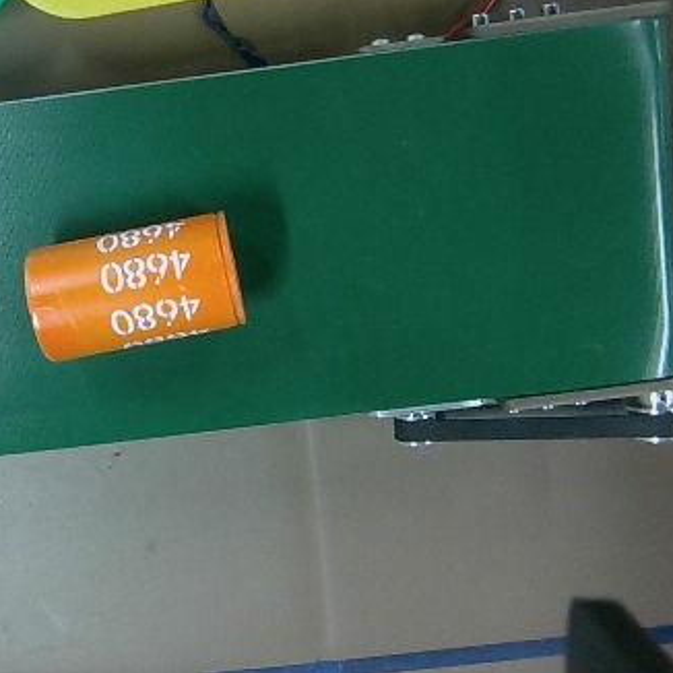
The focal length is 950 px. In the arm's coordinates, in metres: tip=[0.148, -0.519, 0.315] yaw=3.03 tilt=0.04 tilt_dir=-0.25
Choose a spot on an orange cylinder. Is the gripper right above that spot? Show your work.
Orange cylinder: at (155, 283)
Where the gripper would land: (251, 365)
Gap right in the image ≈ -0.036 m
Gap up in the image ≈ 0.038 m
Image right, in the arm's axes = (cos(yaw), sin(yaw)) = (cos(3.03), sin(3.03)) = (-0.994, 0.111)
Image up, in the arm's axes = (-sin(yaw), cos(yaw)) = (-0.111, -0.994)
Move = gap right * image right + gap up * image up = -0.036 * (-0.994, 0.111) + 0.038 * (-0.111, -0.994) = (0.032, -0.042) m
New position = tip + move = (0.148, -0.519) + (0.032, -0.042) = (0.180, -0.561) m
Distance to move = sqrt(0.032^2 + (-0.042)^2) = 0.053 m
Lined up (within 0.02 m)? 0.053 >= 0.02, so no
